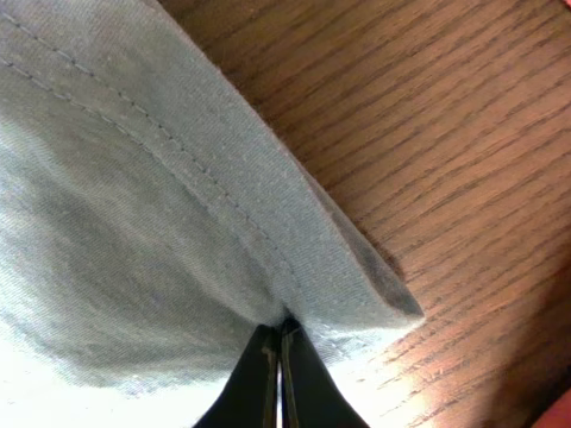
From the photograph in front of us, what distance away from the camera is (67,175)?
81 mm

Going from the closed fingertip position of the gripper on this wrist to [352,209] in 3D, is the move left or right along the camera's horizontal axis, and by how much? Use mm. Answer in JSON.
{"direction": "right", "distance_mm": 18}

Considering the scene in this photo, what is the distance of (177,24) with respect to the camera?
7.7cm

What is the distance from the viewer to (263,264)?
0.090m

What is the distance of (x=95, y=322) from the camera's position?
0.089 meters

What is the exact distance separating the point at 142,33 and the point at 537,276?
0.112 metres

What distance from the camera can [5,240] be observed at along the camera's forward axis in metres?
0.083

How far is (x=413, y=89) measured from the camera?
0.086 meters

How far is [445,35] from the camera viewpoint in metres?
0.084

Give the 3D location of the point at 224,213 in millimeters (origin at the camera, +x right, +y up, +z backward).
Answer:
(-14, 0, -87)

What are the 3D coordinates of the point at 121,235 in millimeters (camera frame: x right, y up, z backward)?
(-37, -5, -86)

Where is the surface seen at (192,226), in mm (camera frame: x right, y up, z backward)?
(-21, -3, -87)

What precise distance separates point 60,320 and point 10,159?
3.8cm

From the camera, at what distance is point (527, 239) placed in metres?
0.100

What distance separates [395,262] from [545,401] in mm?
68

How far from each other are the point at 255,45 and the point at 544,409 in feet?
0.425

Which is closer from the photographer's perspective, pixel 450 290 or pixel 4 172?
pixel 4 172

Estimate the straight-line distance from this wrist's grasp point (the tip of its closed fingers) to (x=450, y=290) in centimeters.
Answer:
4.8

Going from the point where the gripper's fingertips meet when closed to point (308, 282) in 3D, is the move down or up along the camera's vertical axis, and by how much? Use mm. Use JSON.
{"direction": "up", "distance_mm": 18}

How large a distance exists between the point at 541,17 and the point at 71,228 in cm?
11.4

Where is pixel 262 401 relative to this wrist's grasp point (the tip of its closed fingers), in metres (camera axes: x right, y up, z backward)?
(-0.001, 0.005, 0.035)

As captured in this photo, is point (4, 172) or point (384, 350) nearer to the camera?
point (4, 172)

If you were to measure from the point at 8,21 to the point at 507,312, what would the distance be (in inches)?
5.28

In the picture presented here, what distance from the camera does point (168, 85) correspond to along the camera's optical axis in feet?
0.258
